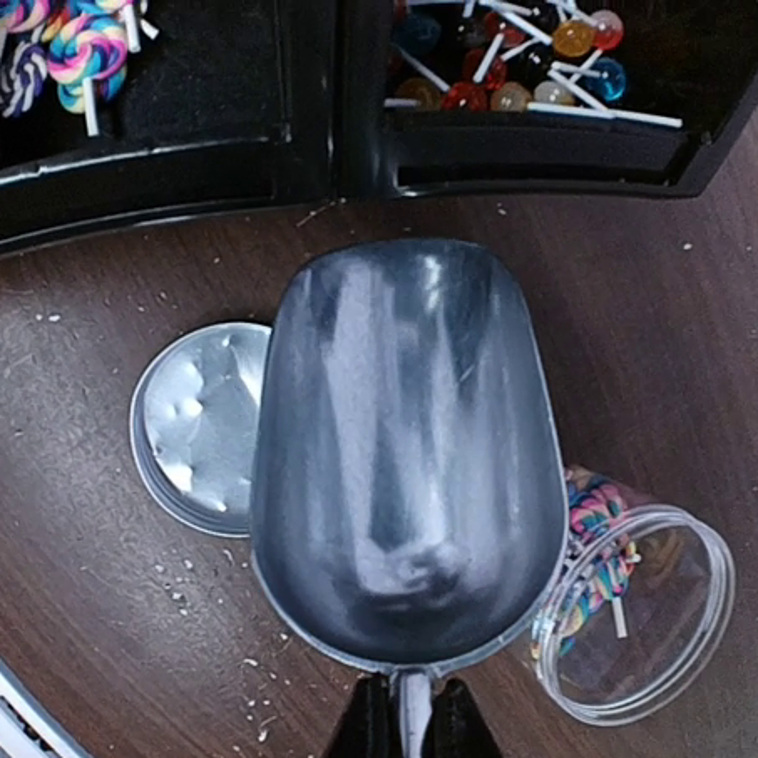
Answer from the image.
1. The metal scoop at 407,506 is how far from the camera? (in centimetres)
10.6
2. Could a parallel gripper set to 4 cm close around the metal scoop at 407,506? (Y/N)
N
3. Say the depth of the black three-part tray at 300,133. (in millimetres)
125
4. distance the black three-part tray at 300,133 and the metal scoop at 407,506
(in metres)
0.090
